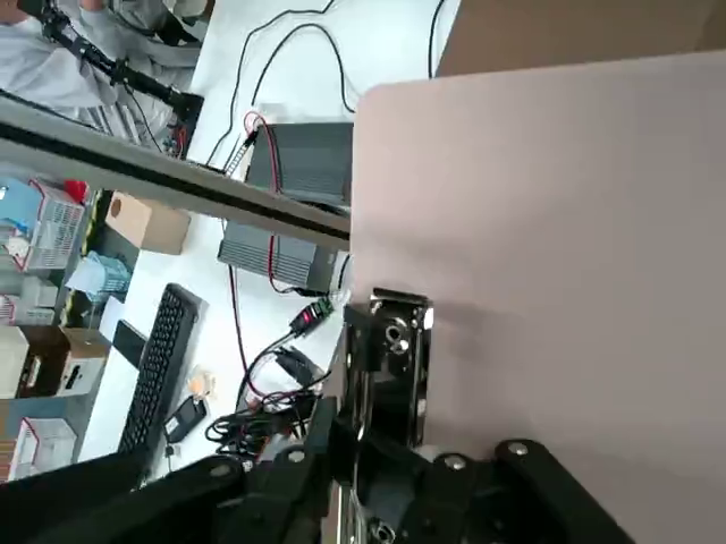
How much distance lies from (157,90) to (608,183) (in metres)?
1.074

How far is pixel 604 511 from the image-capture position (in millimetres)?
83

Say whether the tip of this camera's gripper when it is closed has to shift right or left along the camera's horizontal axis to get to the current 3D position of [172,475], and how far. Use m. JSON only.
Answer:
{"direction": "left", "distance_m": 0.036}

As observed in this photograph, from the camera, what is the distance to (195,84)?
1052 millimetres

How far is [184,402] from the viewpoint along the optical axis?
898mm

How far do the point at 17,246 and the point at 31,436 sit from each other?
3.868 ft

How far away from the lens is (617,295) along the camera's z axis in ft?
0.352

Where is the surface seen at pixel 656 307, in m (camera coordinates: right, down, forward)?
(0.070, 0.007, 0.105)

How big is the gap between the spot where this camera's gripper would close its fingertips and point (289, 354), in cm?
61.5

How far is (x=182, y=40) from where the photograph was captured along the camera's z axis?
152.6cm

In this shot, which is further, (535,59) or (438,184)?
(535,59)

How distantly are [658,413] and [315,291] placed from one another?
62.9 centimetres

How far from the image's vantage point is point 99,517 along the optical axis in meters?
0.087

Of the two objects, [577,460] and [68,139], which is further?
[68,139]

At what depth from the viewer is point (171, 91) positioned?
3.240ft

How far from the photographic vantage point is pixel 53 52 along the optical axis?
1363 millimetres

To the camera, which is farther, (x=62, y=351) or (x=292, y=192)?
(x=62, y=351)

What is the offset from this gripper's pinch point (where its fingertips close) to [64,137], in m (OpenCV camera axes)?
(-0.199, -0.148, 0.145)

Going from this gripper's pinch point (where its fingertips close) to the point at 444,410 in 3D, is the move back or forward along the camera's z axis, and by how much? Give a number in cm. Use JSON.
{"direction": "back", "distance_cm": 3.4}

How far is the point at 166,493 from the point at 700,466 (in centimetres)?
12.4

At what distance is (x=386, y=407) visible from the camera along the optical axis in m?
0.119

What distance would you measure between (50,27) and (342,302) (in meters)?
1.093

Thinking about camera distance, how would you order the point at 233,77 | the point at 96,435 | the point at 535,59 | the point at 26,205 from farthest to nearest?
1. the point at 26,205
2. the point at 96,435
3. the point at 233,77
4. the point at 535,59

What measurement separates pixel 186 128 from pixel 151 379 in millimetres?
584

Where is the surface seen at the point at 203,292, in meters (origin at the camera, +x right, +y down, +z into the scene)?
(-0.343, 0.031, 0.934)

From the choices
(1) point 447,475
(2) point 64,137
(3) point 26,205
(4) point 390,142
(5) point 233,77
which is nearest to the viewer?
(1) point 447,475

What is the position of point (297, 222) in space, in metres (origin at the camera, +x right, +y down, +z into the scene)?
(-0.074, -0.061, 0.485)
